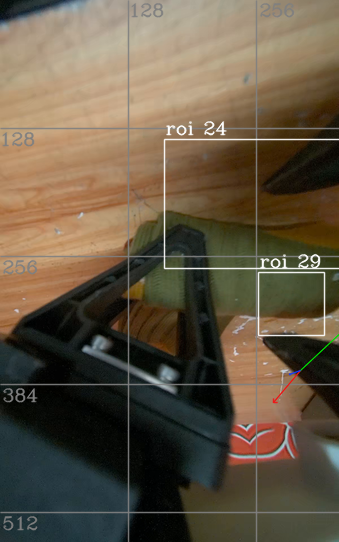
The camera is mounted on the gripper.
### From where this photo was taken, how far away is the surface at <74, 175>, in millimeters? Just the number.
97

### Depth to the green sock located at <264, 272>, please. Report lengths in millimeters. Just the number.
87

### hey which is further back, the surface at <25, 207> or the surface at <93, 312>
surface at <25, 207>

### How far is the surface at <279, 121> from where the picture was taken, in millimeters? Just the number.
83

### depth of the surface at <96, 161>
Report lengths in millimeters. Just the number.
93

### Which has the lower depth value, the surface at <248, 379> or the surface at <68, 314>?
surface at <68, 314>

